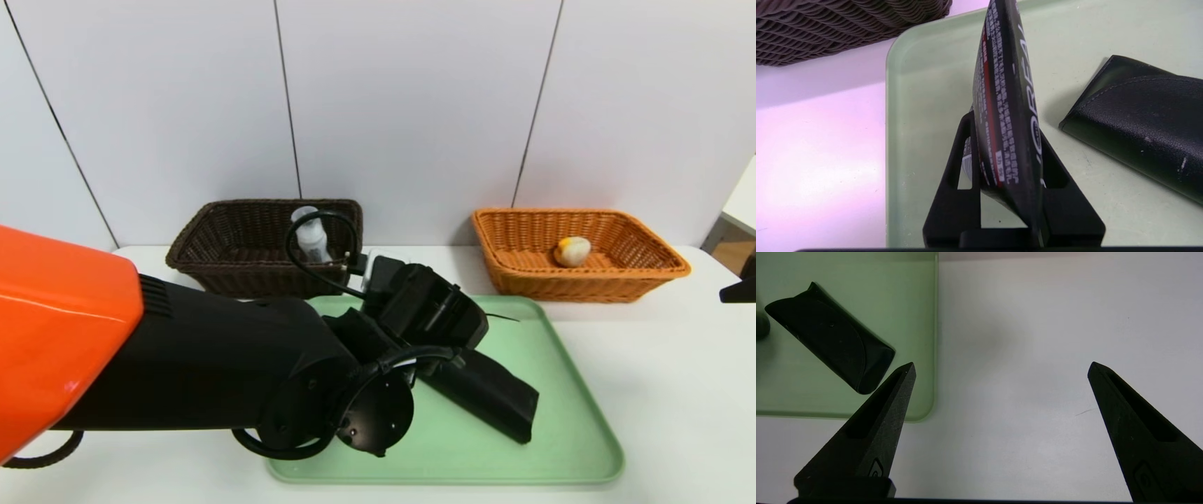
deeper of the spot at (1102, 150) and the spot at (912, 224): the spot at (912, 224)
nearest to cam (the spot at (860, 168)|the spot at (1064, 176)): the spot at (1064, 176)
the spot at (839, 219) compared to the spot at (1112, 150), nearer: the spot at (1112, 150)
